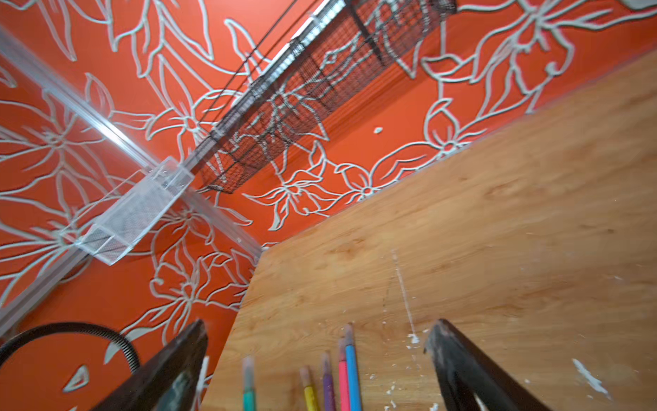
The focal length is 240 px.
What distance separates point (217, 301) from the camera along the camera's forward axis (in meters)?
0.757

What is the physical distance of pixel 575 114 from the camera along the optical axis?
420mm

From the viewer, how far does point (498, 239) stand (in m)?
0.373

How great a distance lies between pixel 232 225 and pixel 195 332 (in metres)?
0.847

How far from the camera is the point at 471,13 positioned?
16.90 inches

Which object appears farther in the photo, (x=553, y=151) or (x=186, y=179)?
(x=186, y=179)

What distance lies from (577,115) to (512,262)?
285mm

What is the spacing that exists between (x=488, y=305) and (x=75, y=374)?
771 millimetres

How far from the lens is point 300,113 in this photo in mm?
567

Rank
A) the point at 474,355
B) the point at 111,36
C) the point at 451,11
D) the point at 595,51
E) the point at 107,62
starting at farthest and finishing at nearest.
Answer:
the point at 107,62 → the point at 111,36 → the point at 595,51 → the point at 451,11 → the point at 474,355

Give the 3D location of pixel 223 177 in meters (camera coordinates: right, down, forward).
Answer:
(-0.329, -0.084, 0.722)

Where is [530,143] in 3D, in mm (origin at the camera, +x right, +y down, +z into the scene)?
(366, -107, 441)

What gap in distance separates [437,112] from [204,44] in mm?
546

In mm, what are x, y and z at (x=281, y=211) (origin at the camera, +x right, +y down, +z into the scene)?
(-163, 19, 809)

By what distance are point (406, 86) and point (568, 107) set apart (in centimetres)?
28.4

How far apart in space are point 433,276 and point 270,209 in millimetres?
564

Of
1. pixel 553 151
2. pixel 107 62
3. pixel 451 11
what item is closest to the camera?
pixel 451 11

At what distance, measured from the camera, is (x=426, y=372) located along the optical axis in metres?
0.327

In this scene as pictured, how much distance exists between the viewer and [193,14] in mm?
474

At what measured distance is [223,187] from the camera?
0.741m

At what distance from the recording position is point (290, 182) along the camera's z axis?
726mm

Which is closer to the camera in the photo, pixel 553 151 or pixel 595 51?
pixel 553 151

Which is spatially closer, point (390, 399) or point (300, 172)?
point (390, 399)
